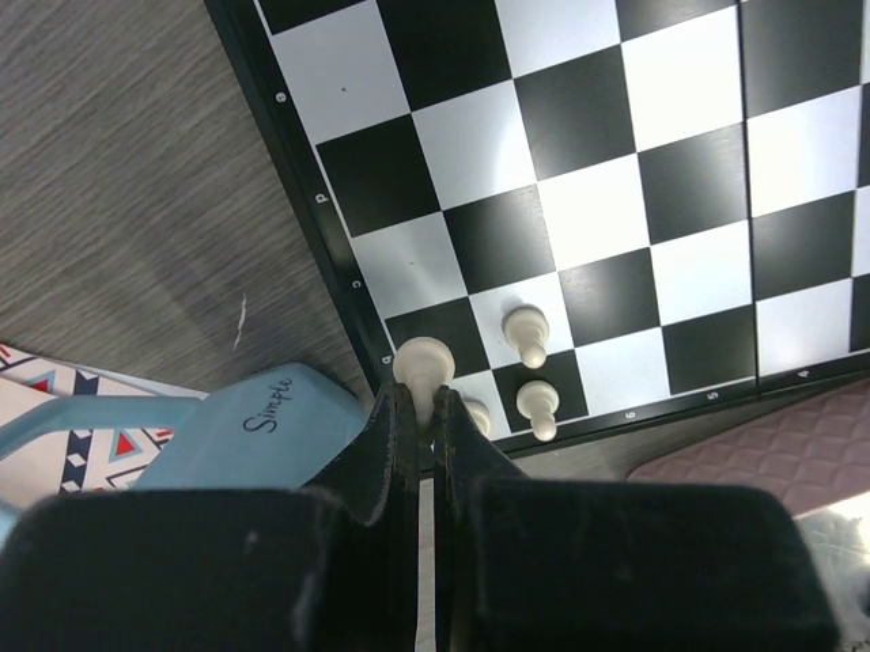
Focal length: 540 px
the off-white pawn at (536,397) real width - 1.4 cm.
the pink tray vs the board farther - The pink tray.
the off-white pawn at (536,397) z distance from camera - 20.0 cm.
